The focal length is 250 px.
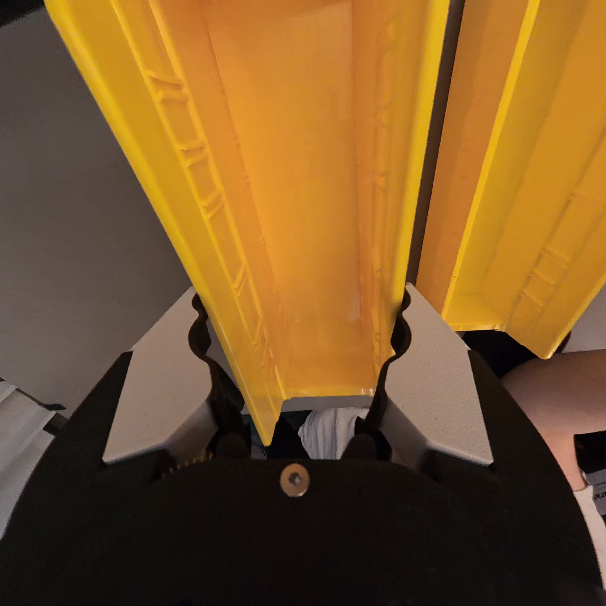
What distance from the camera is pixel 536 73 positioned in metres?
0.189

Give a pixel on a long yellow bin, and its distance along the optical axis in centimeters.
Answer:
(295, 164), 18.2 centimeters

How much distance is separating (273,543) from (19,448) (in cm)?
299.8

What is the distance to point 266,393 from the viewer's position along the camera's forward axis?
0.202m

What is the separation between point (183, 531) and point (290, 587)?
0.065 feet

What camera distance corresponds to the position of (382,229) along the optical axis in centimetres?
13.0

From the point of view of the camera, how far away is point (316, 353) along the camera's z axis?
276mm

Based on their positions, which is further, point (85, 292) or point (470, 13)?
point (85, 292)

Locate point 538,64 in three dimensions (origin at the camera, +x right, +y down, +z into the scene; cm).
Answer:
(17.2, -17.5, 18.6)

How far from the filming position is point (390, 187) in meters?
0.113

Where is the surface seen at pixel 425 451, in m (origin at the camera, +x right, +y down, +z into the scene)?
(0.029, 0.035, 0.060)

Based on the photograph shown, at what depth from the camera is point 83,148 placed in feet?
0.779

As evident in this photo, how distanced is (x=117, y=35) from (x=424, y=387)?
148 millimetres

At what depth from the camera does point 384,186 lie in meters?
0.120

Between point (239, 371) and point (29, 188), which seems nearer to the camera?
point (239, 371)

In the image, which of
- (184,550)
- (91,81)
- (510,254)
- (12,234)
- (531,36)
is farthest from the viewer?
(12,234)

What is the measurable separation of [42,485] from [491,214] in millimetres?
340

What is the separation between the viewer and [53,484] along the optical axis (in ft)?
0.175
